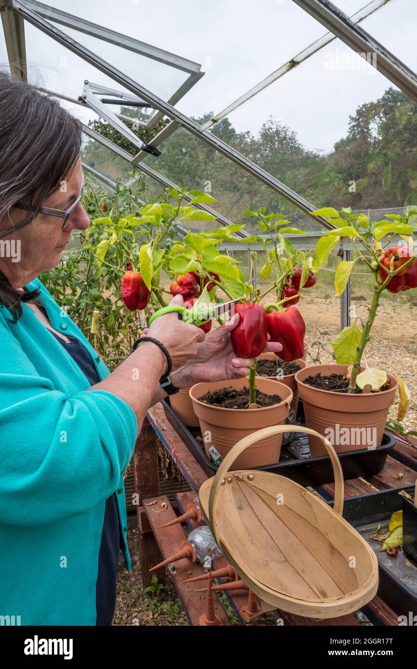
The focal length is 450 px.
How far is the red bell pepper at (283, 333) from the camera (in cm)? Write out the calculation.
Edges: (289, 306), (289, 362)
Actual size ≈ 11.9 cm
Size in the image = 362 - 306 = 56 px
Depth = focal length * actual size / size in the image = 450 * 11.9 / 56 = 95.6 cm
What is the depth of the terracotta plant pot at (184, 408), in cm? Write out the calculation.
Edges: (180, 390), (191, 427)
Actual size ≈ 11.1 cm
Size in the image = sqrt((191 - 180)^2 + (427 - 390)^2) = 39 px
Depth = focal length * actual size / size in the image = 450 * 11.1 / 39 = 128.1 cm
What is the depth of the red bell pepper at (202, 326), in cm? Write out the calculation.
Edges: (189, 297), (207, 333)
Actual size ≈ 9.3 cm
Size in the image = sqrt((207 - 189)^2 + (333 - 297)^2) = 40 px
Depth = focal length * actual size / size in the image = 450 * 9.3 / 40 = 104.6 cm
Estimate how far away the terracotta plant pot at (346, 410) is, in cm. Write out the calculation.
Edges: (296, 386), (397, 386)
Actual size ≈ 22.7 cm
Size in the image = 397 - 296 = 101 px
Depth = focal length * actual size / size in the image = 450 * 22.7 / 101 = 101.1 cm
